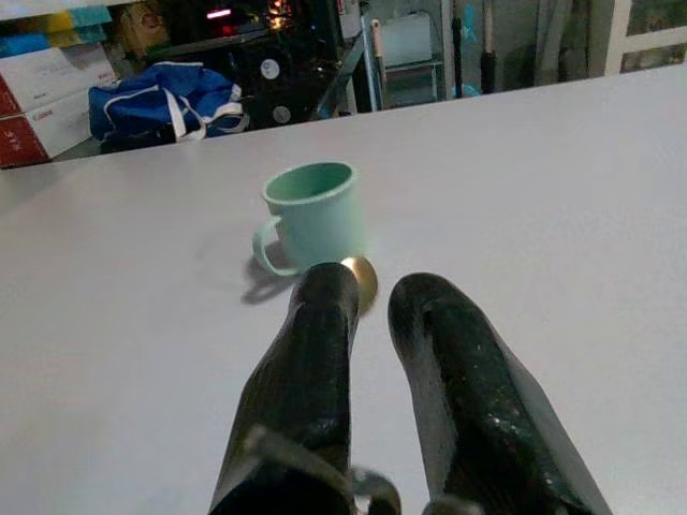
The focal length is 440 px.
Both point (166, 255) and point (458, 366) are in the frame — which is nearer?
point (458, 366)

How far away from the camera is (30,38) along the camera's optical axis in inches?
37.64

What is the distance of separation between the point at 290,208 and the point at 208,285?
123 millimetres

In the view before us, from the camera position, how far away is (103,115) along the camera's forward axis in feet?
3.104

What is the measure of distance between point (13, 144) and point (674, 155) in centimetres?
122.2

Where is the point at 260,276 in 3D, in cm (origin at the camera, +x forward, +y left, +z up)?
(38.1, 7.3, -2.0)

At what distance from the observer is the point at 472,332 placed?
7.1 centimetres

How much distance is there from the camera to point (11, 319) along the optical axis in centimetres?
41.1

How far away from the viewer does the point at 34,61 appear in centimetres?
96.3

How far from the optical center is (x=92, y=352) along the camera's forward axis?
0.341 m

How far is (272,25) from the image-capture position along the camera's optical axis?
1.241 metres

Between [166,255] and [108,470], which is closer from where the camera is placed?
[108,470]

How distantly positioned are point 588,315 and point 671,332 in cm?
4.1

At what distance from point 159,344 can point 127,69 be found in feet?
3.929

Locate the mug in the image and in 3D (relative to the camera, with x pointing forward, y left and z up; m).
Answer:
[316, 217], at (0.329, 0.021, 0.028)

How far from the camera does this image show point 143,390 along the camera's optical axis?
0.295 m

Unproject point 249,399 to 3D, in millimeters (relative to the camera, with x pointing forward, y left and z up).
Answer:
(67, 15, -23)

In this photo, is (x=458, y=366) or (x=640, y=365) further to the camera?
(x=640, y=365)
